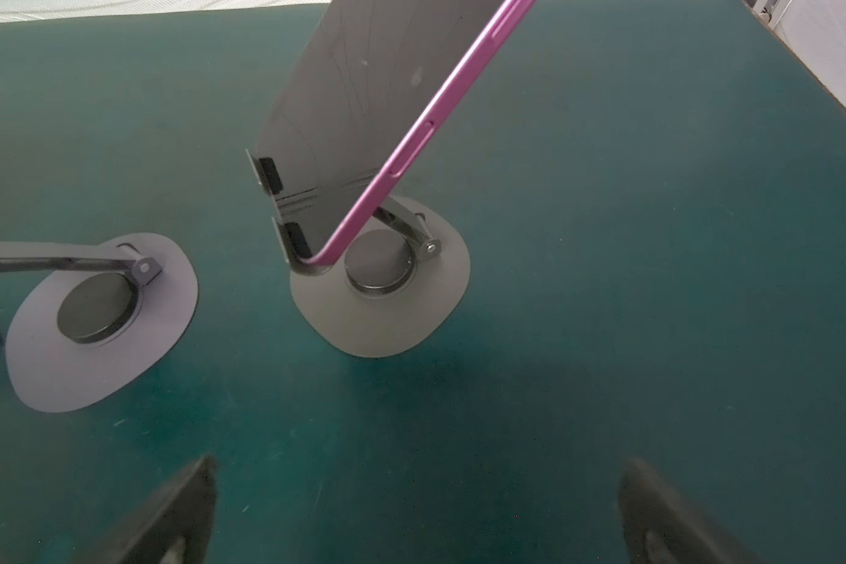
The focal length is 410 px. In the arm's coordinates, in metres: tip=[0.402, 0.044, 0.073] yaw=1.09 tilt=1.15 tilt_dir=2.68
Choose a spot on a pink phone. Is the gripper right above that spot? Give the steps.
Pink phone: at (381, 53)
Spot straight below the gripper: (422, 521)
Error right in the image ~ -0.006 m
Error up in the image ~ 0.097 m
Image right, in the arm's axes = (cos(yaw), sin(yaw)) = (cos(1.09), sin(1.09)) = (0.462, 0.887)
Image up, in the arm's axes = (-sin(yaw), cos(yaw)) = (-0.887, 0.462)
Move = error right * image right + error up * image up = -0.006 * (0.462, 0.887) + 0.097 * (-0.887, 0.462) = (-0.089, 0.039) m
Target = tip + move = (0.402, 0.044) + (-0.089, 0.039) = (0.313, 0.083) m
Distance to move = sqrt((-0.089)**2 + 0.039**2) = 0.097 m
Lined up (within 0.02 m)? 0.097 >= 0.02, so no
